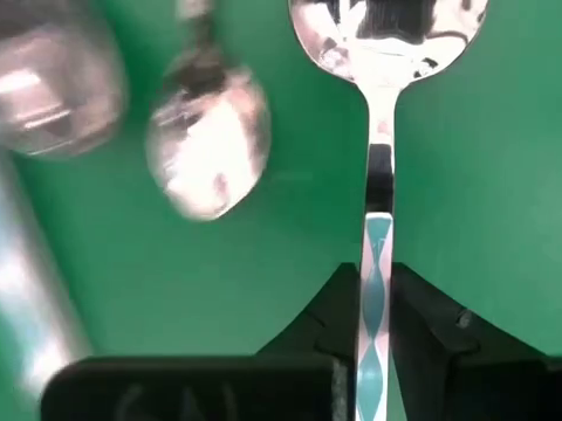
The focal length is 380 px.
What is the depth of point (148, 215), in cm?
12.6
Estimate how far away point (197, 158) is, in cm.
10.6
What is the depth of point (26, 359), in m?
0.13
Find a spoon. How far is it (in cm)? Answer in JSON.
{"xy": [210, 139], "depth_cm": 10.6}
